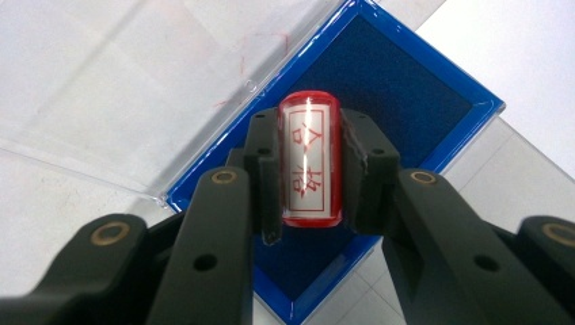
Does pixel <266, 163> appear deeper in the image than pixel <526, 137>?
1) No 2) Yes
1
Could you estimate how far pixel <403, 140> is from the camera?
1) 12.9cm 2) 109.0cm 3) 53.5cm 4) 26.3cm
1
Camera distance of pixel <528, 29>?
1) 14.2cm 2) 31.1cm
1
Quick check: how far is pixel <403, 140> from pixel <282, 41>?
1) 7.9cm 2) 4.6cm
1
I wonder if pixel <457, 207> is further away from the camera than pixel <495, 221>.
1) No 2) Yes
1
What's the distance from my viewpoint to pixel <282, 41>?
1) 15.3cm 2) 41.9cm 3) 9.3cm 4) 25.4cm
1
